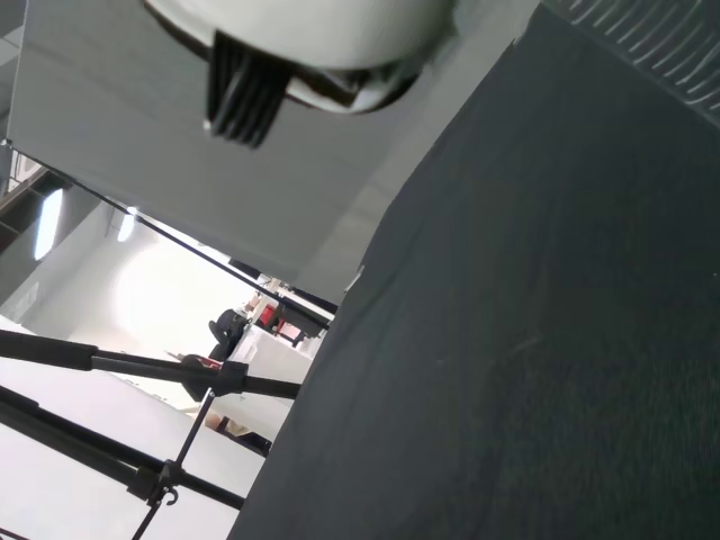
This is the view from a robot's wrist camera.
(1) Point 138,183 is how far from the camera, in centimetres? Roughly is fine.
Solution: Roughly 174 cm from the viewpoint.
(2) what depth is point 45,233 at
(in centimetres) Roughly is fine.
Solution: That's 683 cm.
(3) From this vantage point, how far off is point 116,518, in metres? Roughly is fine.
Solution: Depth: 1.93 m.
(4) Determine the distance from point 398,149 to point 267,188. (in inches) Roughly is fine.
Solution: roughly 14 in
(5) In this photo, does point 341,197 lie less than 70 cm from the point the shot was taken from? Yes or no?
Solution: No.
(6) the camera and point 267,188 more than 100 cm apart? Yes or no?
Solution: Yes.
